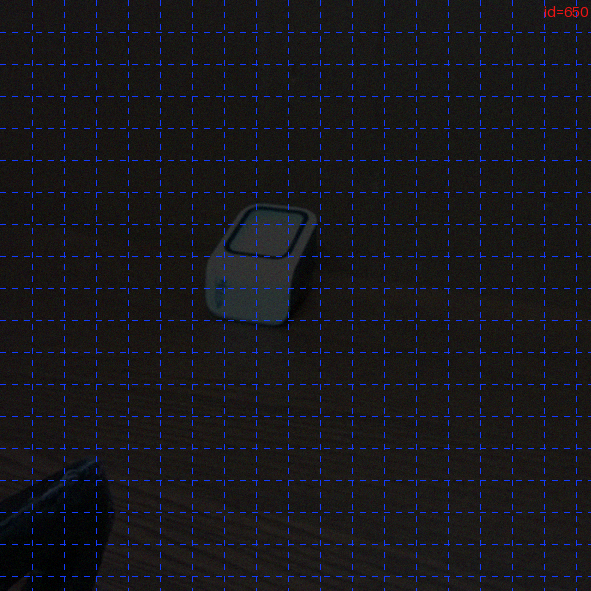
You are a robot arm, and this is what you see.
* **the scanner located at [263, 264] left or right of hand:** left
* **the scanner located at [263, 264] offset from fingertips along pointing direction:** 41cm
